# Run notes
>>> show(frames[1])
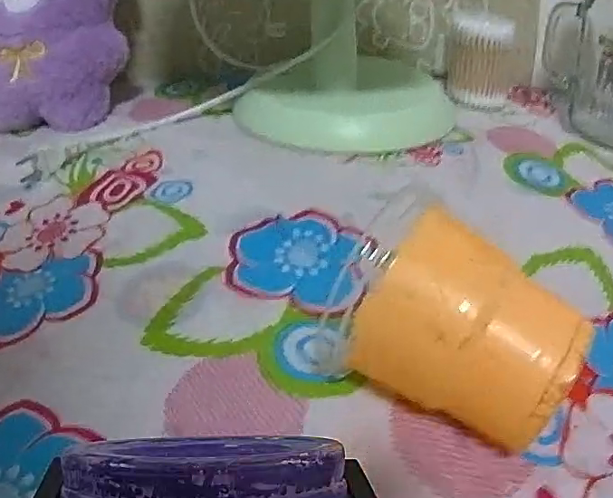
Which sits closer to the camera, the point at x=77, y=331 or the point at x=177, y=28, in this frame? Pretty sure it's the point at x=77, y=331.
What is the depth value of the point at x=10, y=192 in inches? I'd say 13.7 in.
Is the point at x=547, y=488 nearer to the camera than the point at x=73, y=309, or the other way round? The point at x=547, y=488 is in front.
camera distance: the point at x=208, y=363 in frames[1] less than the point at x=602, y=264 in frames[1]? Yes
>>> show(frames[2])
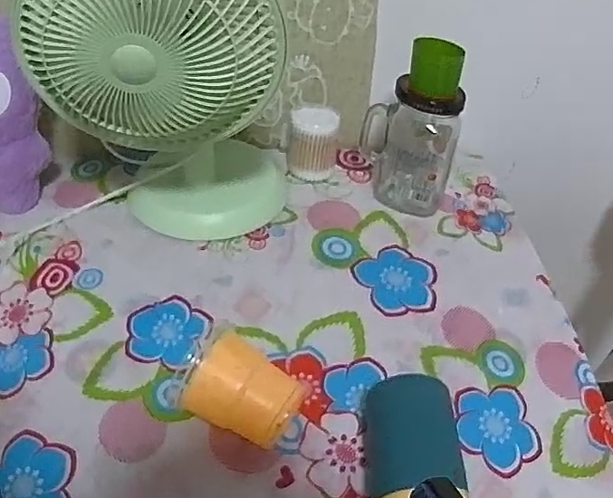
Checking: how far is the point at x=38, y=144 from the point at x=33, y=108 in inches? Estimated: 1.7 in.
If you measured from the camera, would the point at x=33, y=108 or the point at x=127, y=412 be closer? The point at x=127, y=412 is closer to the camera.
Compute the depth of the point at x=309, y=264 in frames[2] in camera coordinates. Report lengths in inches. The depth is 21.3 in.
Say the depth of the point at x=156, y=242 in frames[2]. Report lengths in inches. The point at x=156, y=242 in frames[2] sits about 21.7 in away.
